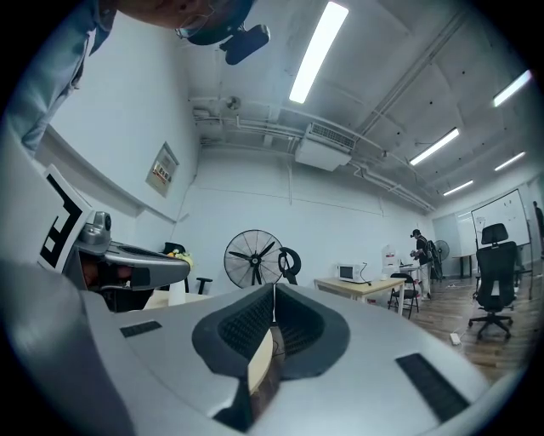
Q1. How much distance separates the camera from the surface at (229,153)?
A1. about 228.1 cm

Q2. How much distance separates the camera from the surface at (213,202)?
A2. about 200.7 cm

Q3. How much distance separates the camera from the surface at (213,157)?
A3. about 218.6 cm

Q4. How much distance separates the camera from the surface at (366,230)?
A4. about 261.9 cm

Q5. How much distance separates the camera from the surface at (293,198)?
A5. about 237.6 cm

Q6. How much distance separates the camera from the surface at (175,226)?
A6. about 173.5 cm

